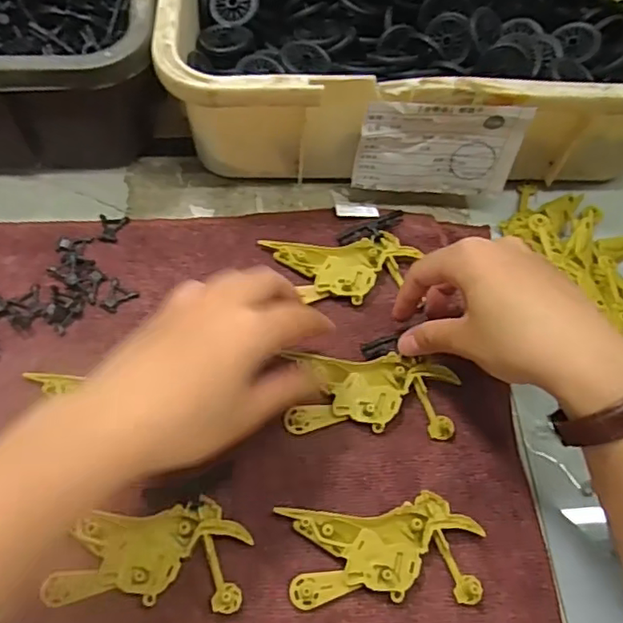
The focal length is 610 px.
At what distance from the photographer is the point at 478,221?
435 mm

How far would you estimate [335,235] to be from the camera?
0.409 m

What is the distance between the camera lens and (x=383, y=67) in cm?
42.8

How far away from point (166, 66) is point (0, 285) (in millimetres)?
168

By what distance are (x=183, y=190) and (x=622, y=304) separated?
29.5cm

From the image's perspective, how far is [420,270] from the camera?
32.8 centimetres

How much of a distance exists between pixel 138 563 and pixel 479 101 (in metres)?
0.316

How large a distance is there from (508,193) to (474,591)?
0.891 ft

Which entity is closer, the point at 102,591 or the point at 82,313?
the point at 102,591

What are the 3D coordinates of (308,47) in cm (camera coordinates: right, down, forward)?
(-0.2, -19.0, 43.6)

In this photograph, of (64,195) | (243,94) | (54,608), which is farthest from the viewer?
(64,195)

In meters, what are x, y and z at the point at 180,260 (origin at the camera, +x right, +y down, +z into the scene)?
(-0.085, -0.033, 0.393)

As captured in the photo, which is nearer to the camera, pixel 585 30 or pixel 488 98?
pixel 488 98

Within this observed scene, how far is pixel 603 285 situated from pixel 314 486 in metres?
0.222

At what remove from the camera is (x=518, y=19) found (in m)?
0.445

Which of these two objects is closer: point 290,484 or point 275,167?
point 290,484

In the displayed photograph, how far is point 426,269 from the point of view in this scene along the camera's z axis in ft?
1.062

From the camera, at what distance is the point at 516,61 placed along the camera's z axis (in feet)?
1.378

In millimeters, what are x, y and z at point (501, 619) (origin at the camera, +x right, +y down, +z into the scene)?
(97, 157, 309)

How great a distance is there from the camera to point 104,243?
39.2cm

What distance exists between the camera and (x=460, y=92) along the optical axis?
0.354m

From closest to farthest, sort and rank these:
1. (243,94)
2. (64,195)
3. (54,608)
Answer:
(54,608) → (243,94) → (64,195)

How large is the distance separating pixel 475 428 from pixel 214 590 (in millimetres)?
169
